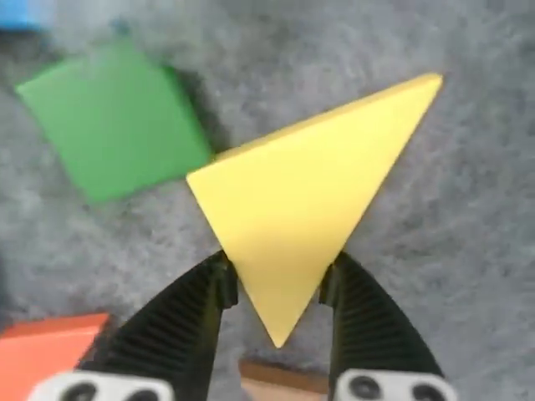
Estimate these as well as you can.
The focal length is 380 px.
Q1. Give me the depth of the yellow triangle at (309, 180). Tell me briefly.
A1. It's about 0.103 metres away.

Q2. Grasp planning: width of the green square at (114, 134)? Tell me briefly.
A2. Roughly 0.035 metres.

Q3. What's the camera depth reading for the green square at (114, 134)? Tell me briefly.
A3. Depth: 0.095 metres.

